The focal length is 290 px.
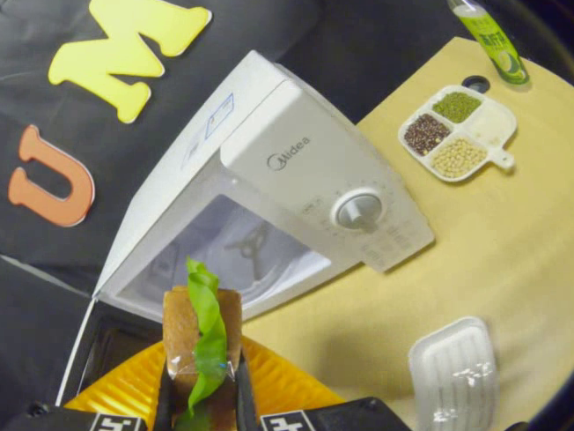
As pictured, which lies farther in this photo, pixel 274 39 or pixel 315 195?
pixel 274 39

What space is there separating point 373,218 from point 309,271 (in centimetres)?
15.8

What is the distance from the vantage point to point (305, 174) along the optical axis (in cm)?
20.2

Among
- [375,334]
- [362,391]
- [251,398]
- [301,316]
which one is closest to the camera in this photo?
[251,398]

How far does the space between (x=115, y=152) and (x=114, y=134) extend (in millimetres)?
59

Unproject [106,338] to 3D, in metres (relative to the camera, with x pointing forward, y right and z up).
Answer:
(0.296, -0.235, -0.195)

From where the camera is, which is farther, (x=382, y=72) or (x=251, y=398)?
(x=382, y=72)

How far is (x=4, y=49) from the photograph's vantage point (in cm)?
31.6

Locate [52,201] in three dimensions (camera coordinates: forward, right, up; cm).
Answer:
(65.3, -71.3, 6.2)

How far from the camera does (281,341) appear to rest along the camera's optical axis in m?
0.378

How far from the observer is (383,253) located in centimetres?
29.0

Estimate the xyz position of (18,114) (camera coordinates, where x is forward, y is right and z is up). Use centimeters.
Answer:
(45.4, -67.7, 34.1)

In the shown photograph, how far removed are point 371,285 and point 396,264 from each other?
0.043 meters

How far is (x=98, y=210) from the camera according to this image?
0.707 m

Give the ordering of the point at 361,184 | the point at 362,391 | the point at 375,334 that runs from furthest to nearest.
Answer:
the point at 375,334 > the point at 362,391 > the point at 361,184

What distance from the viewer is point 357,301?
33.7cm

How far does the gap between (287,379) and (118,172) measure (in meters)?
0.737

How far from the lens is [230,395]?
90 mm

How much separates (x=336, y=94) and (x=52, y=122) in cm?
71.4

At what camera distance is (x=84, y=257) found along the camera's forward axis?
2.709 ft

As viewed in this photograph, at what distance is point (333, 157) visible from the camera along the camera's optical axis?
19.4cm

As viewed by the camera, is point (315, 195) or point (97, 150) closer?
point (315, 195)

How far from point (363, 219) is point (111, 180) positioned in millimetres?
689
